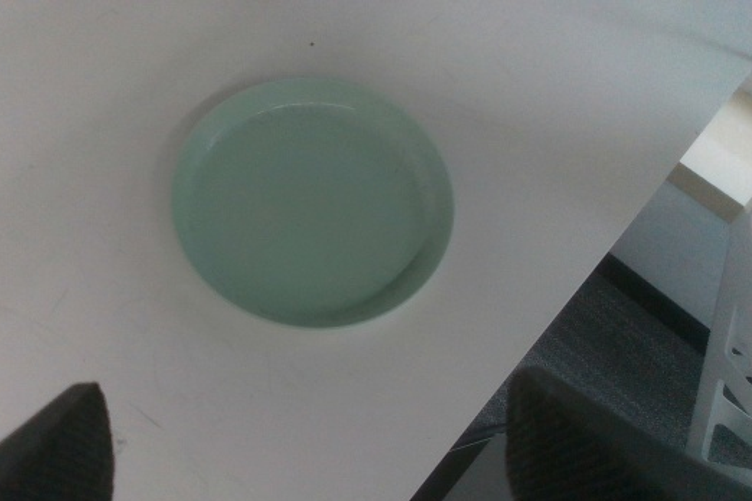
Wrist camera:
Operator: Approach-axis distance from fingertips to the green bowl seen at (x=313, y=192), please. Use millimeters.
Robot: 332 millimeters or so.
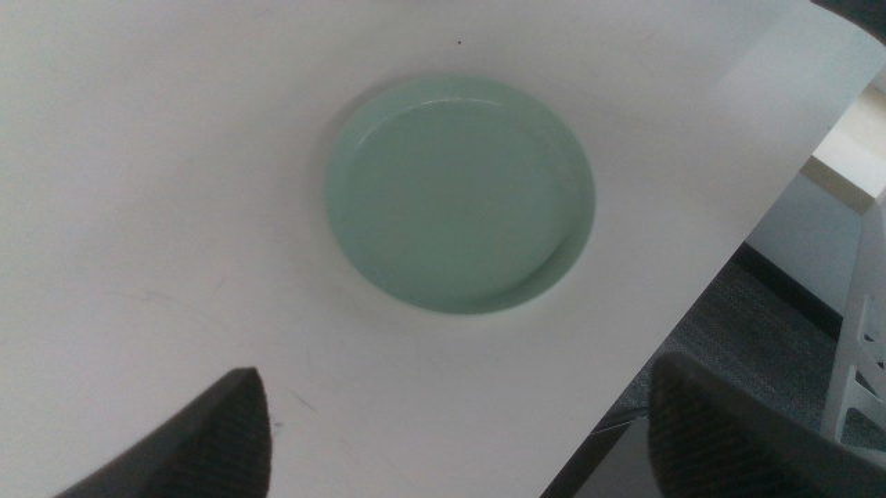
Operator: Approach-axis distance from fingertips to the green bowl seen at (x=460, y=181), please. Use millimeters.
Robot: 333 millimeters or so.
